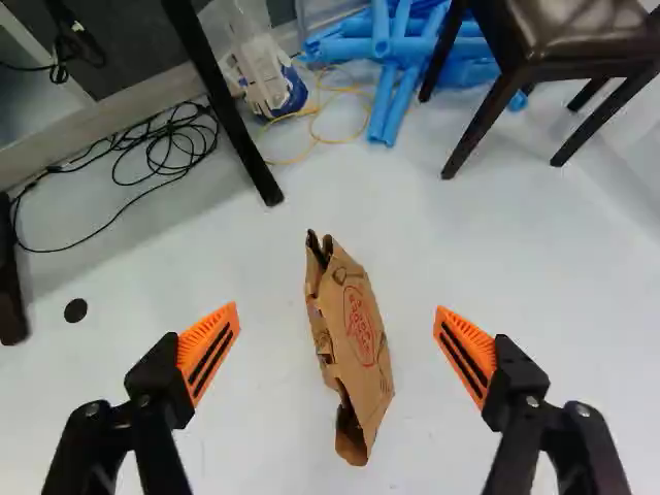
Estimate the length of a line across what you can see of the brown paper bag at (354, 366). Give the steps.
Physical size ~ 35.3 cm
Edges: (328, 236), (371, 447)
Apparent size = sqrt((371 - 328)**2 + (447 - 236)**2) = 215 px
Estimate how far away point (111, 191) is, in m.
0.89
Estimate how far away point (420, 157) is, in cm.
91.6
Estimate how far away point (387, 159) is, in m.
0.92
